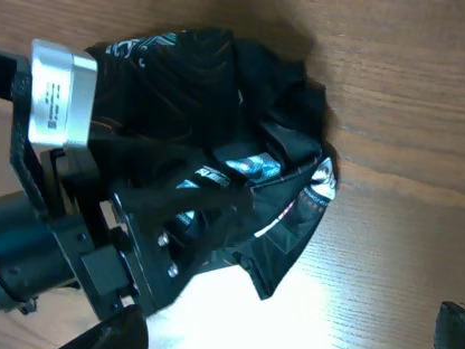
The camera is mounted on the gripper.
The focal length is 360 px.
Which way and how far, horizontally and vertically, to line the fingers up with the black fabric at column 198, row 91?
7.2 cm left; 3.0 cm up.
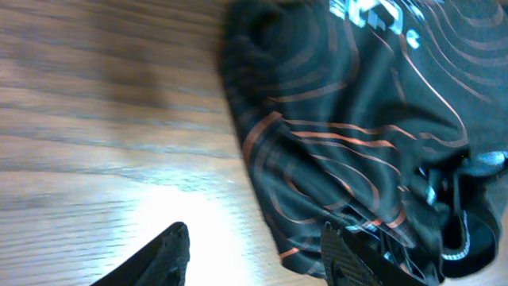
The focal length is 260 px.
Which way and how far, horizontally and vertically, to line the fingers up with the black fabric at column 341, row 106?
4.9 cm right; 2.7 cm up.
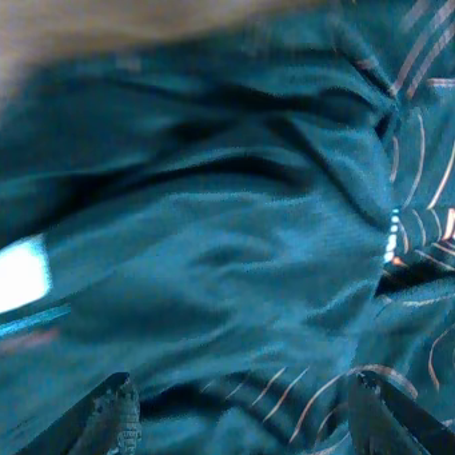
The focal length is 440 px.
Which way and how far, horizontally and vertically, to line the fingers up with the lined fabric at column 340, row 191?
3.7 cm right; 1.6 cm up.
